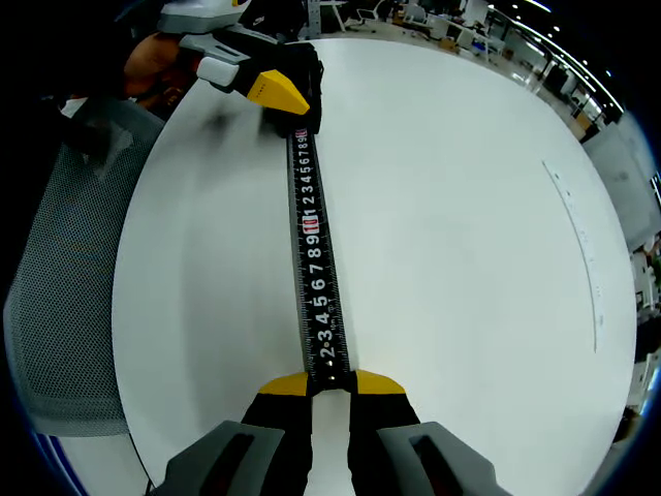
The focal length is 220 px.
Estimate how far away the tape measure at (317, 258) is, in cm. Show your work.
Real size ≈ 2.2 cm
Endpoints: (294, 262), (332, 257)
Size in pixels = √((332 − 294)² + (262 − 257)²) = 38 px
Distance = focal length × real size ÷ size in pixels = 220 × 2.2 ÷ 38 = 12.7 cm
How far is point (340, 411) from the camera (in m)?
0.115
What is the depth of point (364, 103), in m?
0.185
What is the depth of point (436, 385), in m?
0.118
